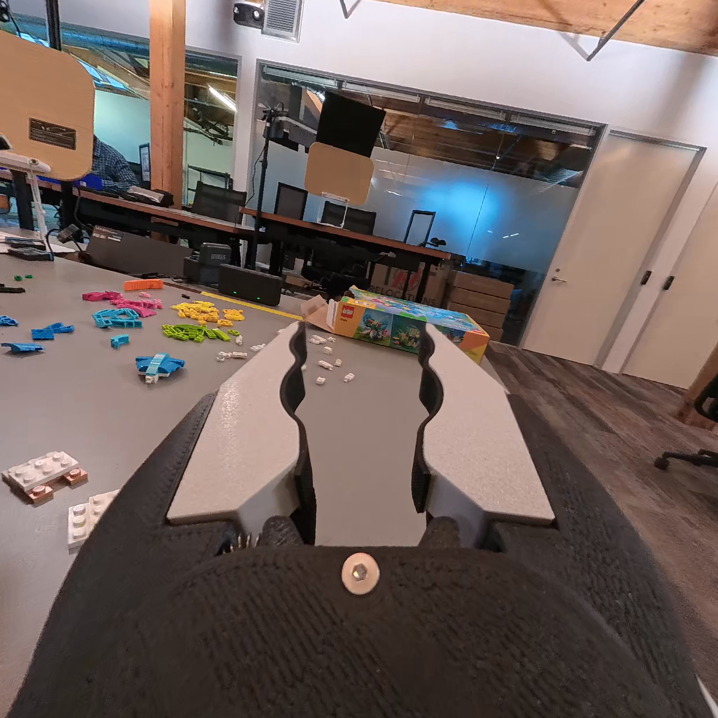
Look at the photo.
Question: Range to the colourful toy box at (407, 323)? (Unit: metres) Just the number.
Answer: 0.540

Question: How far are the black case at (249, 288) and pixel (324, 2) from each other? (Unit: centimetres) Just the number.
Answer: 427.0

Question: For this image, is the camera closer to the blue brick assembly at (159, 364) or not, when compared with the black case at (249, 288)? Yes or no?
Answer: yes

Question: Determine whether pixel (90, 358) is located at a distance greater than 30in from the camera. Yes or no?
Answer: no

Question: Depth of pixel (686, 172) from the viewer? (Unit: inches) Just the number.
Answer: 123.7

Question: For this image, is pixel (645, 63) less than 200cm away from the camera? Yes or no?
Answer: no

